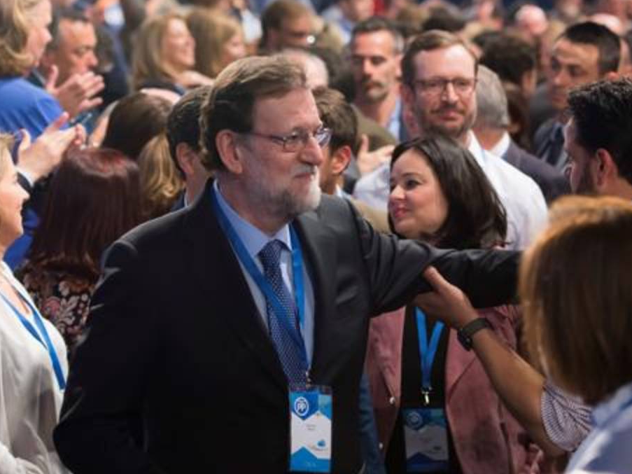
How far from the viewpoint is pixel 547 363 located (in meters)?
2.72

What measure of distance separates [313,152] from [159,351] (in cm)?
61

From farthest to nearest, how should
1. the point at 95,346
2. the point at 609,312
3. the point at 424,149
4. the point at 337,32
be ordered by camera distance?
the point at 337,32 → the point at 424,149 → the point at 95,346 → the point at 609,312

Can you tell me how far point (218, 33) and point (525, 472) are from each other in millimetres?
5017

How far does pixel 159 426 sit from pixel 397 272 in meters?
0.72

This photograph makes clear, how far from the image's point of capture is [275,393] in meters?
3.59

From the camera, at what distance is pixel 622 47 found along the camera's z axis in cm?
811

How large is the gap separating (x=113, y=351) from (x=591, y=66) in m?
4.68

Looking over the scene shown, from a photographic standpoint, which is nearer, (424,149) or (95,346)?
(95,346)

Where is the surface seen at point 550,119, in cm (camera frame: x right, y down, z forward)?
(126, -63, 857)

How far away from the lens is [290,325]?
369 cm

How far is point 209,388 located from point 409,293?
25.3 inches

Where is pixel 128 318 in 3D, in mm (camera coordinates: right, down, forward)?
(-423, 183, 3586)

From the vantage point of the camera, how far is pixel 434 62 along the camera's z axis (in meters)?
6.56

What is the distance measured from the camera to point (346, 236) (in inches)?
153

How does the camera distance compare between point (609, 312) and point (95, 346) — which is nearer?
point (609, 312)

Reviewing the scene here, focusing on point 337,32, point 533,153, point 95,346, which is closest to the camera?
point 95,346

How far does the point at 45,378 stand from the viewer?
434 centimetres

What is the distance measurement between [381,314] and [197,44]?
508cm

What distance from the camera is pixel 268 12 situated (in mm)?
10356

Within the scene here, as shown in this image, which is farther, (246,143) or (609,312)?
(246,143)

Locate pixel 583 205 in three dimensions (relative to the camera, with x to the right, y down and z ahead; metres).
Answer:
(0.47, -0.06, 2.83)

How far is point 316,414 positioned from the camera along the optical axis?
3.63 m
